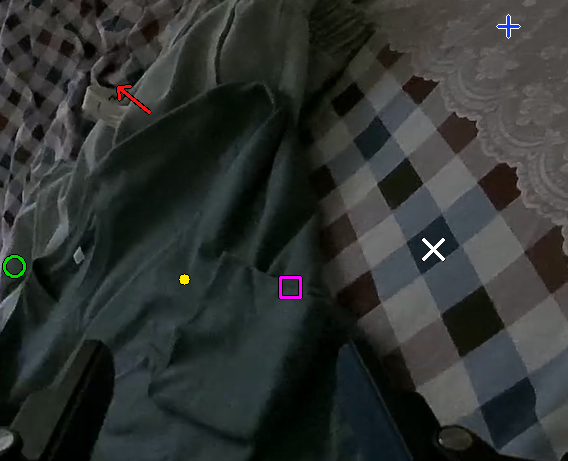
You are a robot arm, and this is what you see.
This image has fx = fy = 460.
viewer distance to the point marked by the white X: 0.22 m.
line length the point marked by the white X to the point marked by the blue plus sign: 0.15 m.
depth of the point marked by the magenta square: 0.26 m.
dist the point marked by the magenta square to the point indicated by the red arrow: 0.39 m.
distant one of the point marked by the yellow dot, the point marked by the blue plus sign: The point marked by the yellow dot.
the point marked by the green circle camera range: 0.57 m.
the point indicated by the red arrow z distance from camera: 0.52 m.
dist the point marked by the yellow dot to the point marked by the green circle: 0.38 m.
